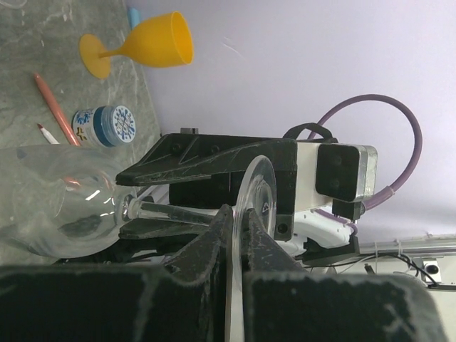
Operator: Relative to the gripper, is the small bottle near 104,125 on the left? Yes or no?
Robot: Yes
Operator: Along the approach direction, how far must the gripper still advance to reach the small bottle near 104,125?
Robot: 25.5 centimeters
